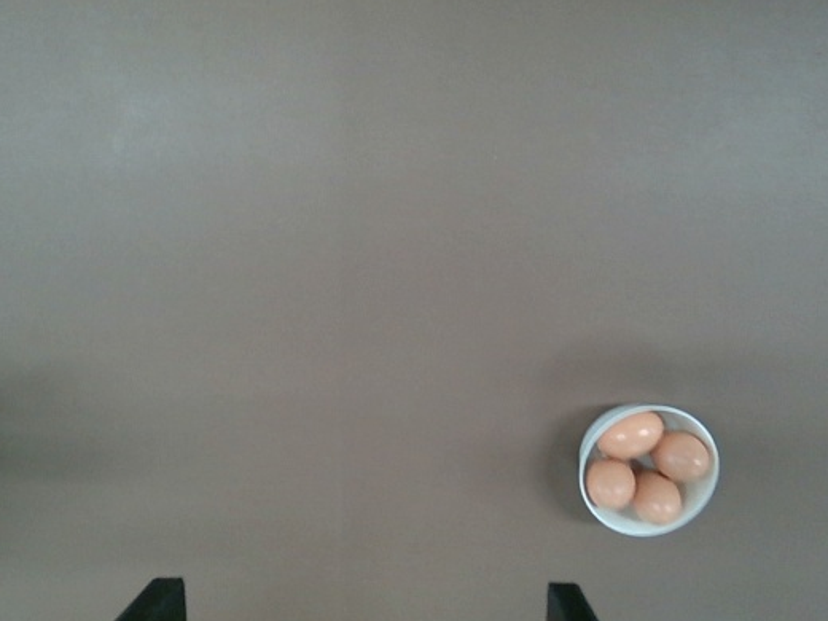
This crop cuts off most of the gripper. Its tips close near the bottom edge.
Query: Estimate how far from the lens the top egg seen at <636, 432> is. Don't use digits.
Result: Twenty inches
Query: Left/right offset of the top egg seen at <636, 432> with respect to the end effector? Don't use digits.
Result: Right by eight inches
